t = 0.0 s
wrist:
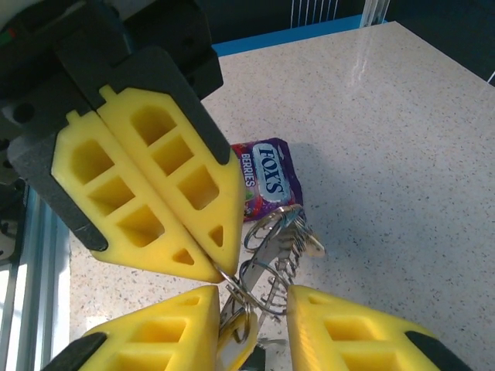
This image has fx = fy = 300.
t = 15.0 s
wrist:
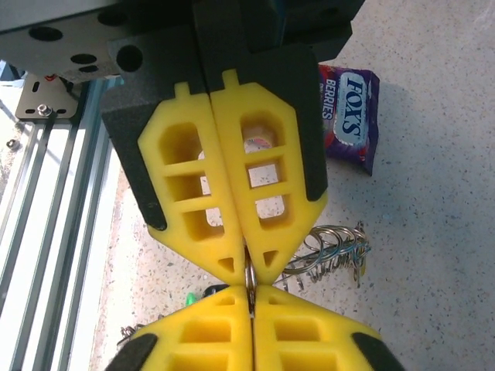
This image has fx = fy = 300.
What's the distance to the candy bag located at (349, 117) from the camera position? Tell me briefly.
About 32.1cm from the camera.
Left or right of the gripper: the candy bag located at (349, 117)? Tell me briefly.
My answer: right.
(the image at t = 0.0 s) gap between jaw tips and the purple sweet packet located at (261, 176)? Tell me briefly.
That's about 28.1cm.
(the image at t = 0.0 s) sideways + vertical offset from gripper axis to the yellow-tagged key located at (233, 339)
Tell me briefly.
Slide 0.6cm to the left and 1.4cm down.
